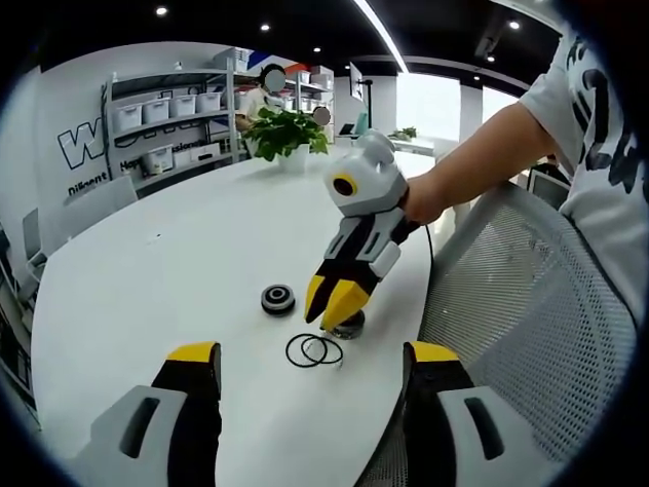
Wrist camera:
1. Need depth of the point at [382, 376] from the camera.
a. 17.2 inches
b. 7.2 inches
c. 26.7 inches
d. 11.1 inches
b
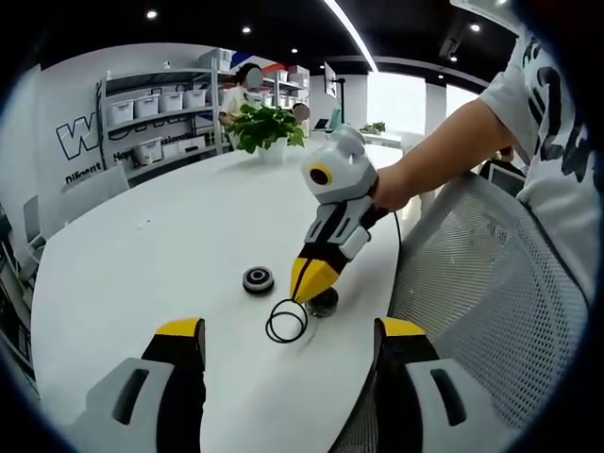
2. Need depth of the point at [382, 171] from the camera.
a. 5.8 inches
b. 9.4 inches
b
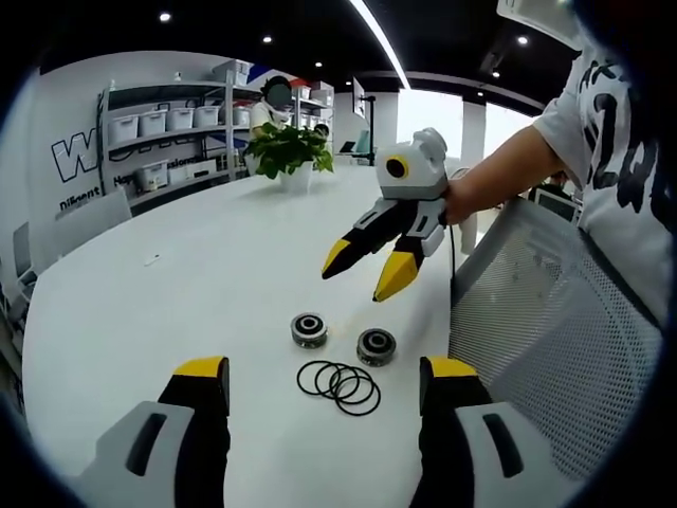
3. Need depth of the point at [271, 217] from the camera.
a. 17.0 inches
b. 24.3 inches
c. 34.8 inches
b
